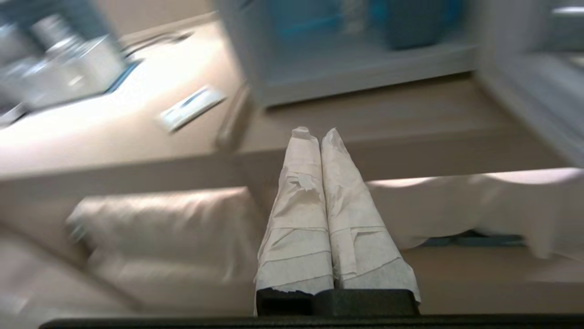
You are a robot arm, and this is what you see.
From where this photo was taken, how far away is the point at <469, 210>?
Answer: about 65.1 centimetres
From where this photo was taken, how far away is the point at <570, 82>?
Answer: about 28.8 centimetres
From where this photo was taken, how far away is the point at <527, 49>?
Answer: about 32.8 centimetres
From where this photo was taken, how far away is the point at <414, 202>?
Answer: about 66.9 centimetres
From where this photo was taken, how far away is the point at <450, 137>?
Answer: about 39.0 centimetres
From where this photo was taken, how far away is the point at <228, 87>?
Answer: about 63.2 centimetres
